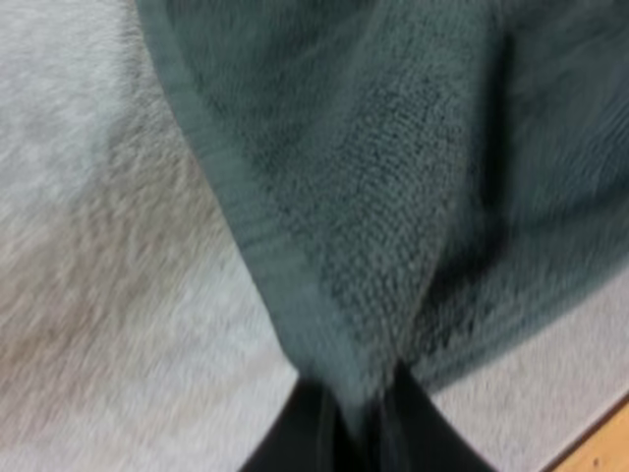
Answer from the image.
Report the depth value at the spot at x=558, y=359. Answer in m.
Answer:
~0.347 m
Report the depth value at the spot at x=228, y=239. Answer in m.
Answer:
~0.276 m
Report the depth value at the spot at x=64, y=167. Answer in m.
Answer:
~0.251 m
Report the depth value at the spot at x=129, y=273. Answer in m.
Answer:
~0.260 m
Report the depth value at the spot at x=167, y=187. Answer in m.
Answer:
~0.266 m
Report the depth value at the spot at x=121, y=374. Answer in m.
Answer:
~0.257 m
